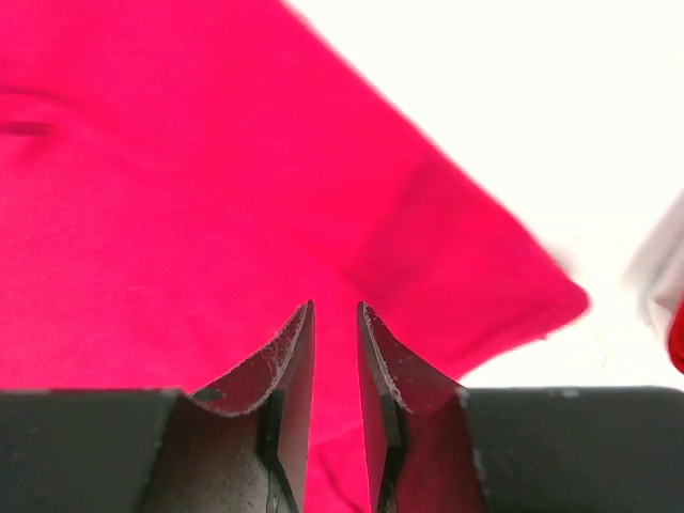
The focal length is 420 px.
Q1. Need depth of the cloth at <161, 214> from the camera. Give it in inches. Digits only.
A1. 7.1

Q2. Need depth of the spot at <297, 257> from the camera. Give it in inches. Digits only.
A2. 7.7

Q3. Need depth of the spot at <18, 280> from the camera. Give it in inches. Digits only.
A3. 7.1

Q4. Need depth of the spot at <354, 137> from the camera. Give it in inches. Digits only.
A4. 7.3

